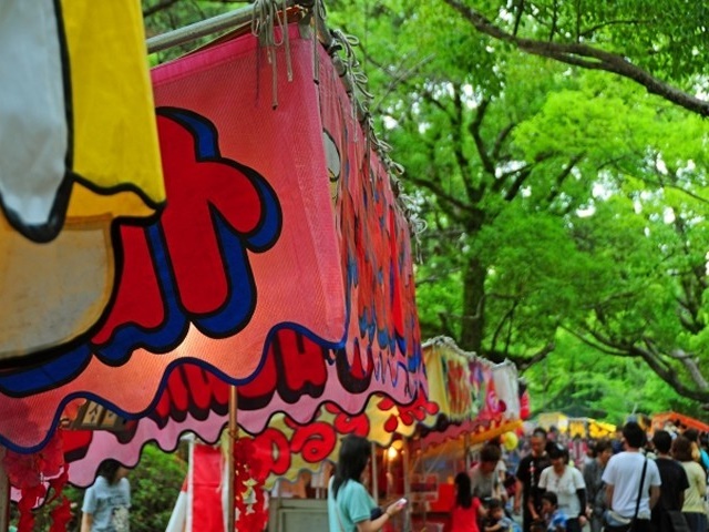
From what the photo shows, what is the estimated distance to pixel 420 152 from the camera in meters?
23.0

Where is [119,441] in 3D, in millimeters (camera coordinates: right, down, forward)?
(-1655, 1234, 7035)

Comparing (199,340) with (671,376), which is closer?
(199,340)

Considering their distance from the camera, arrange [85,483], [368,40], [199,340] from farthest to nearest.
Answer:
[368,40]
[85,483]
[199,340]

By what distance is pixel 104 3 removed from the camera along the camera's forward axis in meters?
1.74

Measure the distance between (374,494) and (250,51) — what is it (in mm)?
7403

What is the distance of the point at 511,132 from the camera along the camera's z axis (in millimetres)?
23141

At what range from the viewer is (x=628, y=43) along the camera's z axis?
980 centimetres

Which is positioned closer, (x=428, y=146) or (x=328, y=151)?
(x=328, y=151)

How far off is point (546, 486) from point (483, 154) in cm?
1244

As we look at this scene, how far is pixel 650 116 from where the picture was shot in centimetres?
1839

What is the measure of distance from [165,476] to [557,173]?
42.2 ft

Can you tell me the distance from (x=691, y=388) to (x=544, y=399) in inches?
1117

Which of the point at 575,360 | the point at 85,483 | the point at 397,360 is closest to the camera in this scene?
the point at 397,360

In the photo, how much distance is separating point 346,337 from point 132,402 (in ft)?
5.33

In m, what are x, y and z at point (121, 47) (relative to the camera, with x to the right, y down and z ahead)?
(-0.41, -0.38, 1.75)

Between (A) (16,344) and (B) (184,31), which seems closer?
(A) (16,344)

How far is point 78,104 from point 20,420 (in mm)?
2817

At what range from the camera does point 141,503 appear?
12.6 m

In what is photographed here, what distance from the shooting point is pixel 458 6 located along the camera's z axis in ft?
31.4

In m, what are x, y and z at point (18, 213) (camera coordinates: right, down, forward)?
(-0.48, -0.07, 1.42)

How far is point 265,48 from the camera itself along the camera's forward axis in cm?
319

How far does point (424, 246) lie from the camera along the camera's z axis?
953 inches
